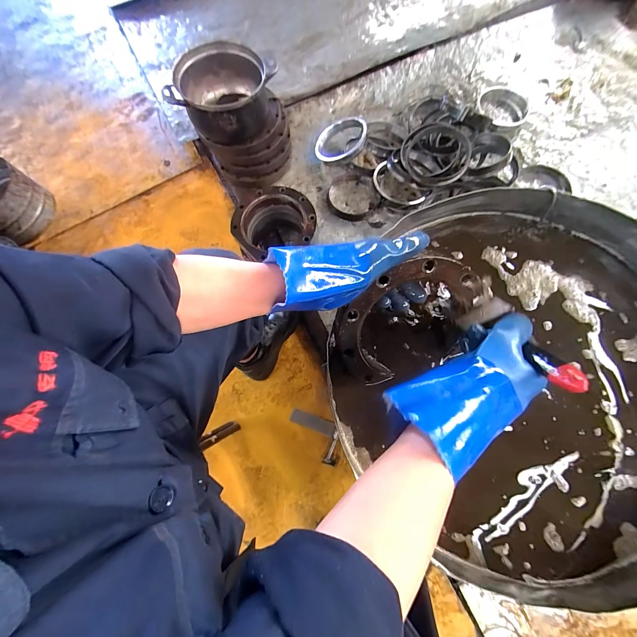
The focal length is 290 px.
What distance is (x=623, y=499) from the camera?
408 millimetres

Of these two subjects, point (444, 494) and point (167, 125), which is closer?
point (444, 494)

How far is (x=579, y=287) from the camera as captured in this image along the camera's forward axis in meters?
0.49

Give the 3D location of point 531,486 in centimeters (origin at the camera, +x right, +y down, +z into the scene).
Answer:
(30.2, 23.7, 41.4)

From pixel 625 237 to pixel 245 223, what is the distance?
775mm

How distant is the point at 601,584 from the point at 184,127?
1444mm

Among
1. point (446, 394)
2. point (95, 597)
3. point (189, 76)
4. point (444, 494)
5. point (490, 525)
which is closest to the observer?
point (95, 597)

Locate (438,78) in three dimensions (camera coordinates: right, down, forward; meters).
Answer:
(0.421, -0.840, 1.023)

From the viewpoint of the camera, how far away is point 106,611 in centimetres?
15.6

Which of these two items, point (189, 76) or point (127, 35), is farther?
point (127, 35)

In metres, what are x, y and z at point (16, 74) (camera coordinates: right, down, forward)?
(-1.330, -1.077, 1.289)

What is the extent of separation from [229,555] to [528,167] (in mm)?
1186

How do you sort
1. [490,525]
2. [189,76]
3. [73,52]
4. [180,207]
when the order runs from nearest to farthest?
[490,525] → [189,76] → [180,207] → [73,52]

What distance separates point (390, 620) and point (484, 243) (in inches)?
20.82

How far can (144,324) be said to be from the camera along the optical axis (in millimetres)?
297

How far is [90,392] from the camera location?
23.0 cm

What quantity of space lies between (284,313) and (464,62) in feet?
3.55

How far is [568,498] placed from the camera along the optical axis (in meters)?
0.41

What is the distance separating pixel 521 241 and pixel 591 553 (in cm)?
47.1

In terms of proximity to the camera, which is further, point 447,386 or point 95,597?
point 447,386

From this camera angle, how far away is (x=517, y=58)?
41.06 inches

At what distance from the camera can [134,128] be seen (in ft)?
3.64

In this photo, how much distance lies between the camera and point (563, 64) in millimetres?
1027
